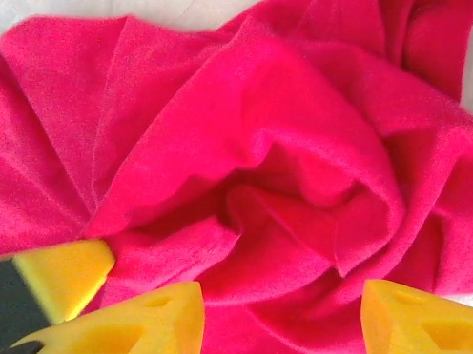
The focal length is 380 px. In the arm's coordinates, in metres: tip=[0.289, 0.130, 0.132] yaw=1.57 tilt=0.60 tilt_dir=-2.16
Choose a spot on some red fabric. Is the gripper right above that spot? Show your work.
Red fabric: pixel (289, 155)
Going straight down, the gripper lands at: (366, 222)
Gap right in the image ≈ -0.037 m
Gap up in the image ≈ 0.026 m
Image right, in the arm's axes = (cos(yaw), sin(yaw)) = (cos(1.57), sin(1.57)) = (0.001, 1.000)
Image up, in the arm's axes = (-sin(yaw), cos(yaw)) = (-1.000, 0.001)
Move = gap right × image right + gap up × image up = -0.037 × (0.001, 1.000) + 0.026 × (-1.000, 0.001) = (-0.026, -0.037) m
New position = tip + move = (0.289, 0.130) + (-0.026, -0.037) = (0.263, 0.093) m
Length of the move = √((-0.026)² + (-0.037)²) = 0.045 m
Lined up (within 0.02 m)? 0.045 ≥ 0.02, so no
